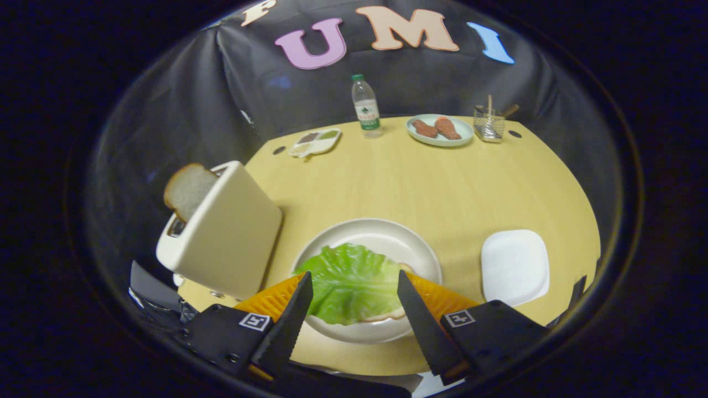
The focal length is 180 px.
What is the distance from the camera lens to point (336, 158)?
506 mm

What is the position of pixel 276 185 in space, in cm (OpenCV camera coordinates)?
(-22.5, -6.6, 46.1)

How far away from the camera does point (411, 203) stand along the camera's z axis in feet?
1.104

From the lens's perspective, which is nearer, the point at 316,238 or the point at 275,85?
the point at 316,238

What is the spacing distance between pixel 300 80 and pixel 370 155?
0.593 meters

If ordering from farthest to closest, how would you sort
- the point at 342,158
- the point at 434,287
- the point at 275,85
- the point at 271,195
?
the point at 275,85 → the point at 342,158 → the point at 271,195 → the point at 434,287

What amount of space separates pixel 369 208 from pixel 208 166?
0.836 meters

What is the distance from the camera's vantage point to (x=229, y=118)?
0.635 meters

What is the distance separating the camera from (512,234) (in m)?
0.227

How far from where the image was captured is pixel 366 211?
13.39 inches

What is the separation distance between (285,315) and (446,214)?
1.002 ft

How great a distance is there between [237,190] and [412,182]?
0.339 meters

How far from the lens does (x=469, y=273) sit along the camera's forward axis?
21.4 centimetres

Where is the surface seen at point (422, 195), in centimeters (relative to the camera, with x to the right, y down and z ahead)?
(12.8, -2.5, 34.6)

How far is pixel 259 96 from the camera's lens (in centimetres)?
64.0

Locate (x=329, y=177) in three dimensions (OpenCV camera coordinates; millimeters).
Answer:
(-73, -84, 443)

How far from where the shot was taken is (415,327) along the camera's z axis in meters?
0.086

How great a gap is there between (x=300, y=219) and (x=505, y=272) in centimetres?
39.0

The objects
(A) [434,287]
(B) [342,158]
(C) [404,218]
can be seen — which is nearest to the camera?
(A) [434,287]

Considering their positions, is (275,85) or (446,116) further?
(275,85)

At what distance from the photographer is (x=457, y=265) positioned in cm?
23.0

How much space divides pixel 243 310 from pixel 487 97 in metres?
1.023

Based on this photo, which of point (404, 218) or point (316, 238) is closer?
point (316, 238)
